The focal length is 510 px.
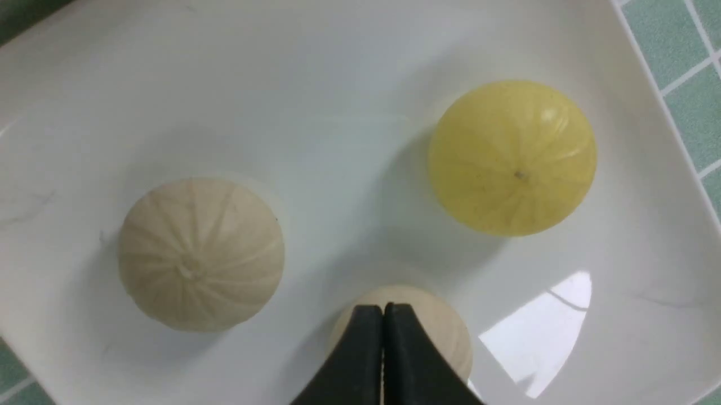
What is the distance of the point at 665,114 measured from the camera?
0.207 meters

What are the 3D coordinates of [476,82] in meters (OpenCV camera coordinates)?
(0.043, -0.048, 0.193)

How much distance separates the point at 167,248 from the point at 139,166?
4.5 centimetres

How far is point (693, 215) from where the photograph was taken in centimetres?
21.5

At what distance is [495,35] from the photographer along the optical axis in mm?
193

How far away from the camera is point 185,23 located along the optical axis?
0.569 ft

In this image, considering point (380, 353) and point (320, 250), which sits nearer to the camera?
point (380, 353)

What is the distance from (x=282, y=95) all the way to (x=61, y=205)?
0.087m

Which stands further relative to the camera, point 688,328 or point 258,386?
point 688,328

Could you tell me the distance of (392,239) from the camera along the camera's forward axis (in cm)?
19.7

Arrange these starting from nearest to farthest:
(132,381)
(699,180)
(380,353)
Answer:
(380,353), (132,381), (699,180)

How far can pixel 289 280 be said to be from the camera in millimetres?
194

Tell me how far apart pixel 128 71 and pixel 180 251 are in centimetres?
6.9

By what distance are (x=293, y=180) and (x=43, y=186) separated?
8.5 cm

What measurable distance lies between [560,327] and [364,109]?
0.391 feet

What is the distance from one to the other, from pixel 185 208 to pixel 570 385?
0.168 m

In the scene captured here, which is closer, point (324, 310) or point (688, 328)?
point (324, 310)

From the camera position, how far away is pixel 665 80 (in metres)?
0.207

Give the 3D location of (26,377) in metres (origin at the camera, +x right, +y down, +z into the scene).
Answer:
(-0.126, 0.064, 0.191)

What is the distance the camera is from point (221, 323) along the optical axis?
0.162 meters

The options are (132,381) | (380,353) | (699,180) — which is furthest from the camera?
(699,180)

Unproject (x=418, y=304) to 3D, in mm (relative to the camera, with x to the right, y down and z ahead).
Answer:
(21, 36, 192)

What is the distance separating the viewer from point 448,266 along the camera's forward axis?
0.201 m
